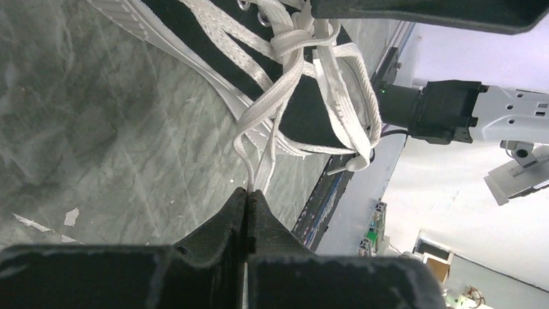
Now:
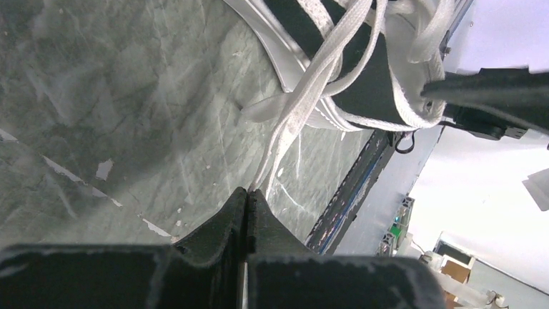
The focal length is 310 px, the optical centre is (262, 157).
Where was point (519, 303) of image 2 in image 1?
[495, 292]
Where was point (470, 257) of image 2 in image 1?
[448, 253]
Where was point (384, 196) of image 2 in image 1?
[356, 204]
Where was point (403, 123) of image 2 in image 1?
[345, 147]
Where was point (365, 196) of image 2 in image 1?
[334, 207]
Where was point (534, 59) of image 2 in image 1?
[478, 67]
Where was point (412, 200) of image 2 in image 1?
[384, 205]
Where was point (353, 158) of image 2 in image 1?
[317, 174]
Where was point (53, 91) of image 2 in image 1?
[19, 157]
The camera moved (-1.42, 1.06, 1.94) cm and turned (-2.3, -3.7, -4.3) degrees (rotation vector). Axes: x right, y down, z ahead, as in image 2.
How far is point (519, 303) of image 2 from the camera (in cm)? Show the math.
Same point in image 1: (495, 292)
Lens distortion: small
Corrected for the turn = (495, 292) rotated by (2.3, 3.7, 4.3) degrees = (512, 302)
Disparity in x = 512 − 519 = -7 px, too small to triangulate
Depth ≈ 208.9 cm
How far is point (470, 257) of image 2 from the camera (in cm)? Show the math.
Same point in image 1: (448, 253)
Lens distortion: small
Corrected for the turn = (448, 253) rotated by (2.3, 3.7, 4.3) degrees = (466, 258)
Disparity in x = 466 − 470 = -4 px, too small to triangulate
Depth ≈ 223.9 cm
